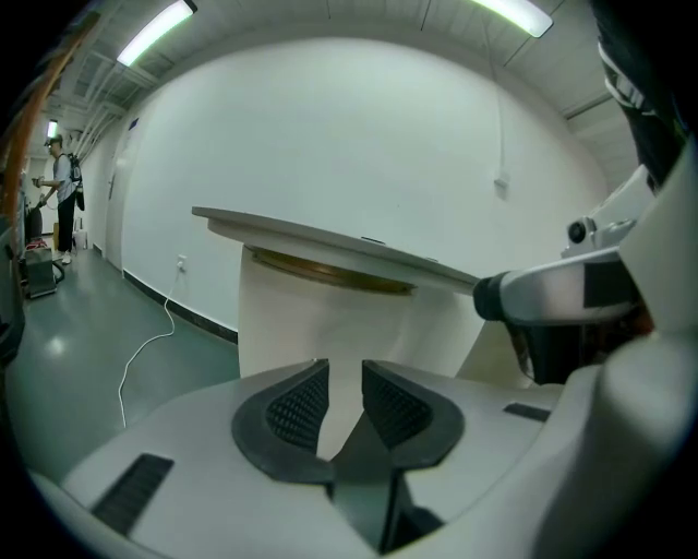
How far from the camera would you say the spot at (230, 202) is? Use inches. Around 28.9 in.
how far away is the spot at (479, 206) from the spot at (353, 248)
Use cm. I get 91.4 cm.
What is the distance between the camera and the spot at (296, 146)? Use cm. Its depth is about 66.4 cm.
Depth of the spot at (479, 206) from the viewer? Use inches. 26.2 in.
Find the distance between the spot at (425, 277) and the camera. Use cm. It's 14.4 cm away.
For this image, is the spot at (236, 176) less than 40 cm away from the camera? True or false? False.
